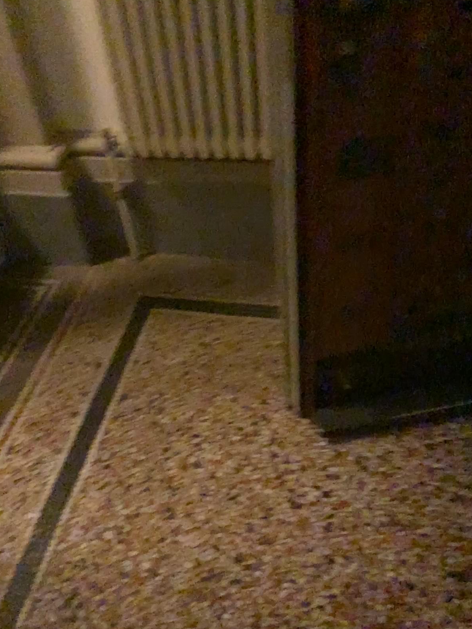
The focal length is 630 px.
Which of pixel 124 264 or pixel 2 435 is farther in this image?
pixel 124 264

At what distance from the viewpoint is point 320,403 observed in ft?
5.15

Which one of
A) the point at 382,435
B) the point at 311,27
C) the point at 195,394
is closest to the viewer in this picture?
the point at 311,27

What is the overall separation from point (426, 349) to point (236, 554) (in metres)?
0.65

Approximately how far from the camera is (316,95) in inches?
40.2

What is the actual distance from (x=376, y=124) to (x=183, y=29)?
30.2 inches

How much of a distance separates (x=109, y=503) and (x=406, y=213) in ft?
3.14

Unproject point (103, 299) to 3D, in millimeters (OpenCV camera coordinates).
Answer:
(-437, -49, 2072)

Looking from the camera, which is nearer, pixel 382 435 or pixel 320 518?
pixel 320 518

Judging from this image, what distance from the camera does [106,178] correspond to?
2.02m

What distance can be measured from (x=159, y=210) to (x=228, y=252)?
0.27 metres

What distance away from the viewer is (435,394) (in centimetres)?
163

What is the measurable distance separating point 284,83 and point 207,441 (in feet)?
3.12

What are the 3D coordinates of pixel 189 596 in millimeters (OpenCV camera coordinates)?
(-99, 600, 1347)

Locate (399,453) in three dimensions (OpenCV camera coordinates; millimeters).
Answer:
(405, 345, 1570)

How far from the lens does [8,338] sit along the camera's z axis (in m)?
1.96

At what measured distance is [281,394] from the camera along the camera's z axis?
1.73 m

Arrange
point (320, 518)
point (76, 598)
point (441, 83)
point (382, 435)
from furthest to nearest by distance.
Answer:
point (382, 435) → point (320, 518) → point (76, 598) → point (441, 83)

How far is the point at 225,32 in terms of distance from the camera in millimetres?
1588

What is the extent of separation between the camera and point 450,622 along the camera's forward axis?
4.21 feet

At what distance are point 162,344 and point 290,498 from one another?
636 mm

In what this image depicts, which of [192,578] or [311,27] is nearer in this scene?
[311,27]

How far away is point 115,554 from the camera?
1424 mm
